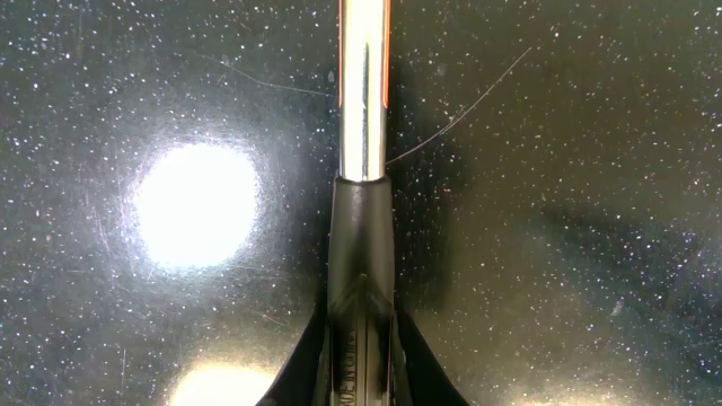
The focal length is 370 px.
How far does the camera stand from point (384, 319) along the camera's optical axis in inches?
3.42

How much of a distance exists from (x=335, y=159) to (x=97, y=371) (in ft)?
0.281

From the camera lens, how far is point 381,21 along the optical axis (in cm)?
7.7

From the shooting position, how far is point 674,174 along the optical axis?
3.53 inches

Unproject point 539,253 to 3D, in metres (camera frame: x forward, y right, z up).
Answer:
(0.093, 0.046, -0.012)

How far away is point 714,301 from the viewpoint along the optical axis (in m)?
0.098

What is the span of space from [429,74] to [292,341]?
0.075 m

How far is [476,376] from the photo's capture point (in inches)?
3.99

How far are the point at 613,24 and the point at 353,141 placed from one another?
0.063m

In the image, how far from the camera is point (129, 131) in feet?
0.276

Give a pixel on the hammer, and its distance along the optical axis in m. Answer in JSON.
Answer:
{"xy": [363, 102], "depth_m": 0.080}

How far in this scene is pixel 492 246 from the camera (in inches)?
3.65

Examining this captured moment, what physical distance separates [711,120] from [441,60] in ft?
0.217

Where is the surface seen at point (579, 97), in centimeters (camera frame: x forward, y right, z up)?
(8.5, 5.1, 2.5)

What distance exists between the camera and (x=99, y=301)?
3.69 inches
